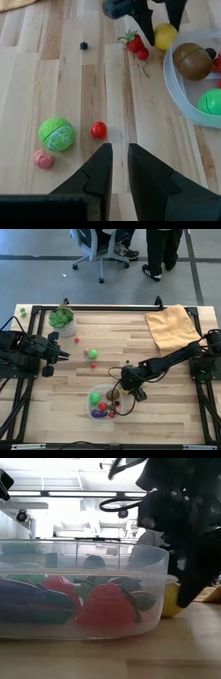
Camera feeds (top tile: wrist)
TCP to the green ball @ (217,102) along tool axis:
17.3 centimetres
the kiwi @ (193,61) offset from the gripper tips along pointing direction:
22.8 centimetres
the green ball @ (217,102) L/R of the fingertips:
right
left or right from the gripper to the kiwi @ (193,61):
right
